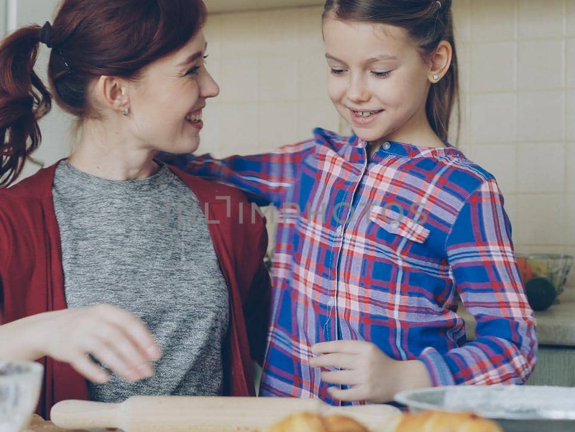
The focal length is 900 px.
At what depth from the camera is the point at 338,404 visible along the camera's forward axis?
1.21 metres

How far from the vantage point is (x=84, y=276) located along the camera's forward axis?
4.04 feet

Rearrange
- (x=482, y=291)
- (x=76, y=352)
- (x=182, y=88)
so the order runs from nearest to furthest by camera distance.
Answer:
(x=76, y=352) < (x=482, y=291) < (x=182, y=88)

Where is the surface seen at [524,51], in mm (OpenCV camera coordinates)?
(531, -368, 2019)

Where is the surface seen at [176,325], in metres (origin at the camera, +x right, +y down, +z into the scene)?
(-0.15, 0.15, 1.24)

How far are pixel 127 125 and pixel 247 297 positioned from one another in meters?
0.32

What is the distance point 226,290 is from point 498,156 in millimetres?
966

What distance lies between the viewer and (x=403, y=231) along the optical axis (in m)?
1.18

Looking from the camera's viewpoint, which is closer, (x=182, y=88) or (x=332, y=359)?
(x=332, y=359)

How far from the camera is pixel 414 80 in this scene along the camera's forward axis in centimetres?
119

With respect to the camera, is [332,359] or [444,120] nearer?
[332,359]

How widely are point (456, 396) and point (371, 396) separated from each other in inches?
10.4

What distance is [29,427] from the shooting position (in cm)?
88

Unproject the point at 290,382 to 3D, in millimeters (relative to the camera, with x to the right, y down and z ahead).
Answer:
(5, 229, 1245)

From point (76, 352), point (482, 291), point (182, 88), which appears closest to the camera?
point (76, 352)

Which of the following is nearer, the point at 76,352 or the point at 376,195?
the point at 76,352

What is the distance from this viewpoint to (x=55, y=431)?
2.83ft

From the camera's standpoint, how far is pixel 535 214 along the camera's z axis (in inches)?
79.2

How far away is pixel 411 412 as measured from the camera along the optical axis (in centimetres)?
63

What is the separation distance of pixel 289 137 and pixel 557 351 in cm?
92

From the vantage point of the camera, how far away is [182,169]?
4.74ft

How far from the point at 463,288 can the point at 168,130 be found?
484mm

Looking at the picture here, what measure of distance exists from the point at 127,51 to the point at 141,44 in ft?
0.08
